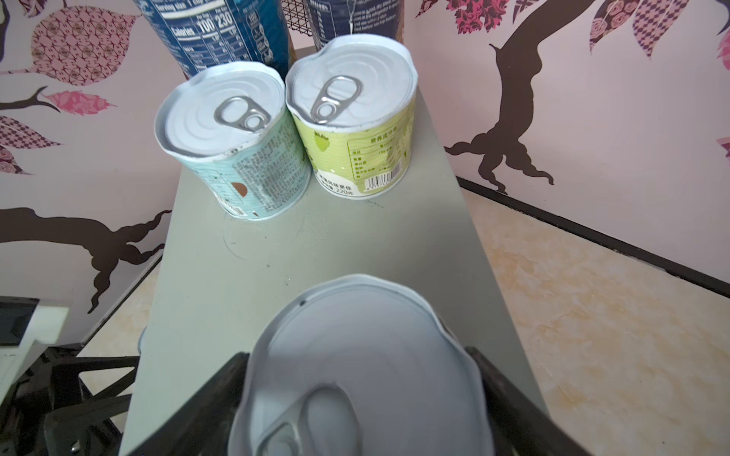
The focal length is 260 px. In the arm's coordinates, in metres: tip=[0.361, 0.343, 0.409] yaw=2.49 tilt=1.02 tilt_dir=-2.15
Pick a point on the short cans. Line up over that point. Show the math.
Short cans: pixel (225, 118)
Where the gripper would land: (361, 368)
Error right in the image ≈ -0.068 m
Error up in the image ≈ 0.113 m
Image right, in the arm's axes = (cos(yaw), sin(yaw)) = (cos(2.49), sin(2.49)) = (-0.795, 0.606)
Image up, in the arm's axes = (-sin(yaw), cos(yaw)) = (-0.606, -0.795)
Move = error right × image right + error up × image up = -0.068 × (-0.795, 0.606) + 0.113 × (-0.606, -0.795) = (-0.014, -0.131) m
Target = tip + move = (0.361, 0.343) + (-0.014, -0.131) = (0.347, 0.212) m
Length of the move = √((-0.014)² + (-0.131)²) = 0.132 m
Lined up before the move (within 0.02 m)? 0.132 ≥ 0.02, so no
